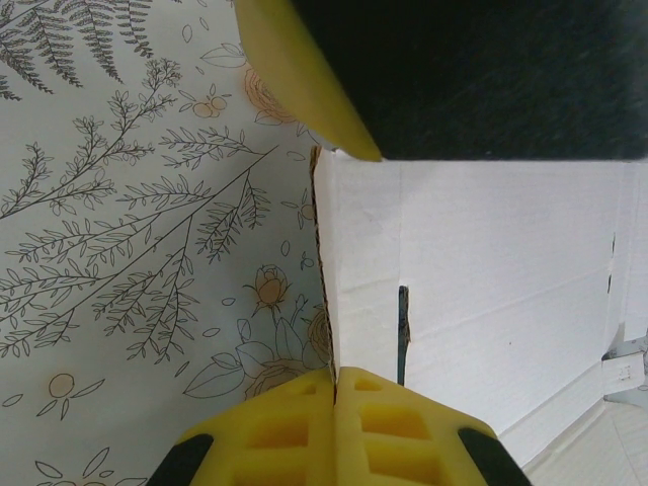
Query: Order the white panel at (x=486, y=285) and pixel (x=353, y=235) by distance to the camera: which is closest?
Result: pixel (x=353, y=235)
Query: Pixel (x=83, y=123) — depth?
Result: 0.180 metres
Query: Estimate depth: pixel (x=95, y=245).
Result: 0.166 metres
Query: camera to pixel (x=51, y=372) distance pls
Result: 0.146 metres
